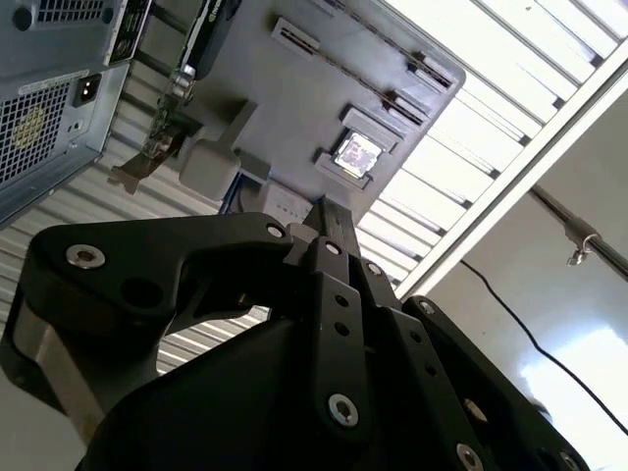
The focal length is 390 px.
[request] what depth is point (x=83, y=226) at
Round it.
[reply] 0.08 m.
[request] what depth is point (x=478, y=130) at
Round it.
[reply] 0.36 m.
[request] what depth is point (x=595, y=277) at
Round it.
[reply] 1.45 m.
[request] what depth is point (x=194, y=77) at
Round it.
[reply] 0.27 m.
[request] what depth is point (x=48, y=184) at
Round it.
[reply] 0.30 m.
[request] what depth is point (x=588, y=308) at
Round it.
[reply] 1.54 m.
